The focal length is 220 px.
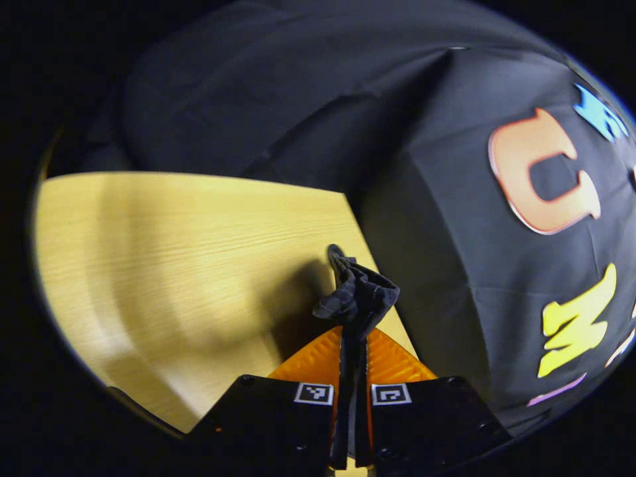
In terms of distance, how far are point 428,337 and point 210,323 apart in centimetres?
47.8

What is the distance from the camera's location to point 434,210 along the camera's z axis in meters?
0.370

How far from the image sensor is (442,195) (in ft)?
1.176

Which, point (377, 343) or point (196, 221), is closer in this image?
point (377, 343)

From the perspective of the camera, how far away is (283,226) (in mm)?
292

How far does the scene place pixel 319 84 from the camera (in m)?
0.376

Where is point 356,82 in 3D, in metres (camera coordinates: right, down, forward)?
(0.065, -0.425, 0.372)

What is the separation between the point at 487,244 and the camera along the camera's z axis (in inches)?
12.46

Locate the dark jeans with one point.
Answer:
[355, 295]

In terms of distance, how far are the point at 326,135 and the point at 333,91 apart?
138mm

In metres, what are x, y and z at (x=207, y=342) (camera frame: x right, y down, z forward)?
(-0.101, 0.098, 0.146)

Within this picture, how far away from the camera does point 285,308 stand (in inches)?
9.06

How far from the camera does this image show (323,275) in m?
0.312

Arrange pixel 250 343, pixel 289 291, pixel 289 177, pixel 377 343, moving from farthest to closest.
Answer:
pixel 289 177, pixel 289 291, pixel 250 343, pixel 377 343

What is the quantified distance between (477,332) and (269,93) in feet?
2.621

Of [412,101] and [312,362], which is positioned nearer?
[312,362]

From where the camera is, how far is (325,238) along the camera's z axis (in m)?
0.364

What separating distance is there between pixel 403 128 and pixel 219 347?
1.732ft
